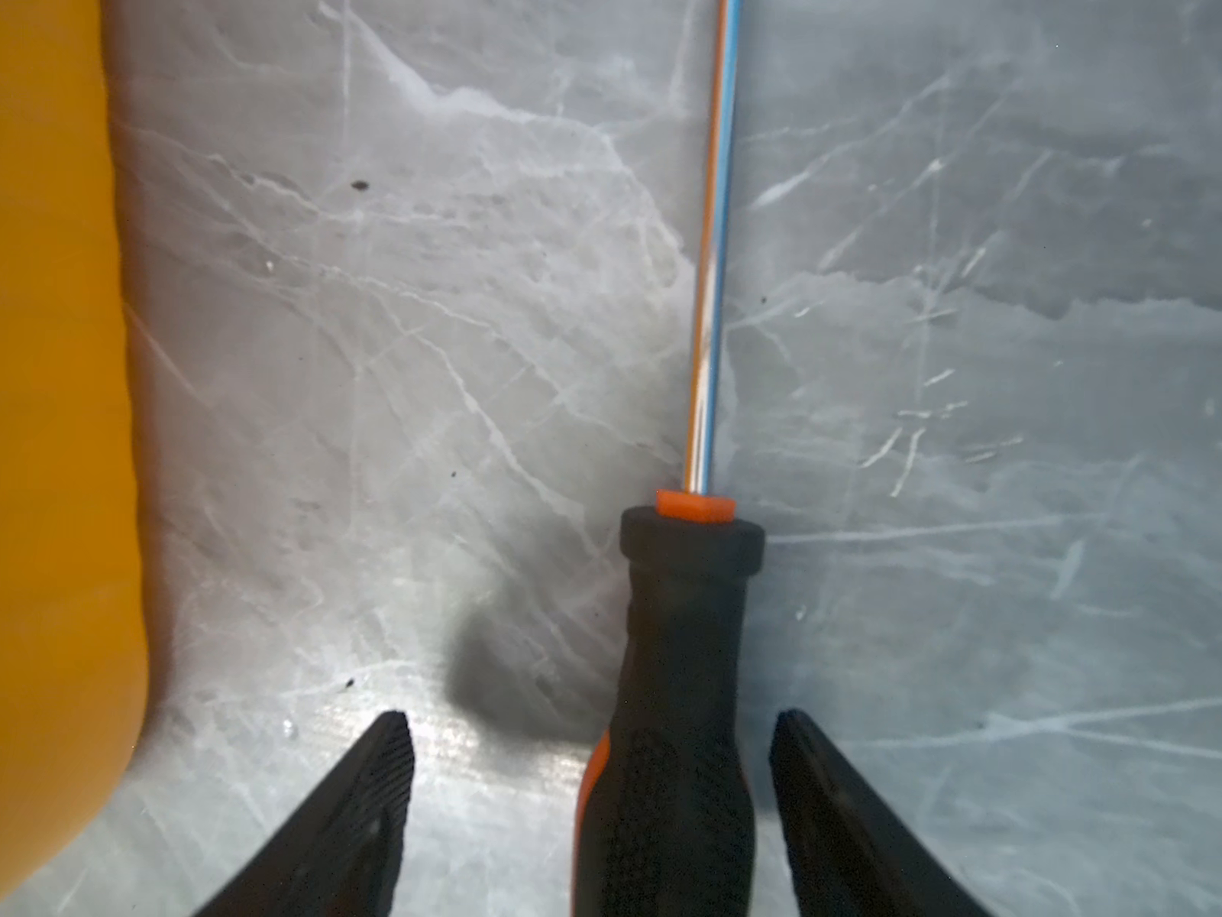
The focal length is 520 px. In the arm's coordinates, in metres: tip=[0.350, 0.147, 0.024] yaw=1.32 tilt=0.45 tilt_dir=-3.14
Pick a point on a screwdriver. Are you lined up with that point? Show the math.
Screwdriver: at (662, 826)
Spot straight below the gripper: (600, 739)
Offset right in the image ≈ 0.012 m
Offset up in the image ≈ -0.006 m
Image right, in the arm's axes = (cos(yaw), sin(yaw)) = (cos(1.32), sin(1.32)) = (0.248, 0.969)
Image up, in the arm's axes = (-sin(yaw), cos(yaw)) = (-0.969, 0.248)
Move = offset right × image right + offset up × image up = 0.012 × (0.248, 0.969) + (-0.006) × (-0.969, 0.248) = (0.009, 0.010) m
Target = tip + move = (0.350, 0.147) + (0.009, 0.010) = (0.359, 0.157) m
Length of the move = √(0.009² + 0.010²) = 0.013 m
Lined up (within 0.02 m)? 0.013 < 0.02, so yes
